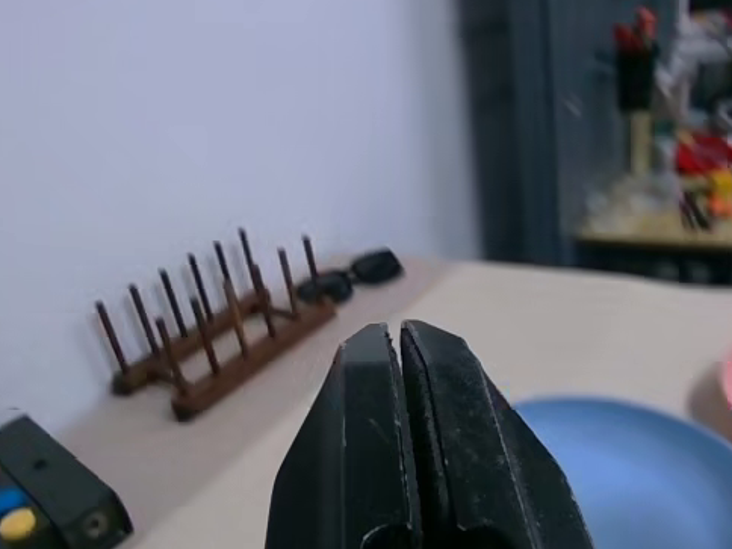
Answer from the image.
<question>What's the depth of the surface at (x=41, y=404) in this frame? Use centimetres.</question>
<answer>52.2 cm</answer>
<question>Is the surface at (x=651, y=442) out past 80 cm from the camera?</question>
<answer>no</answer>
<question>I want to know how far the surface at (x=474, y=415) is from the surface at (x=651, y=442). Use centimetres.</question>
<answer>35.6 cm</answer>
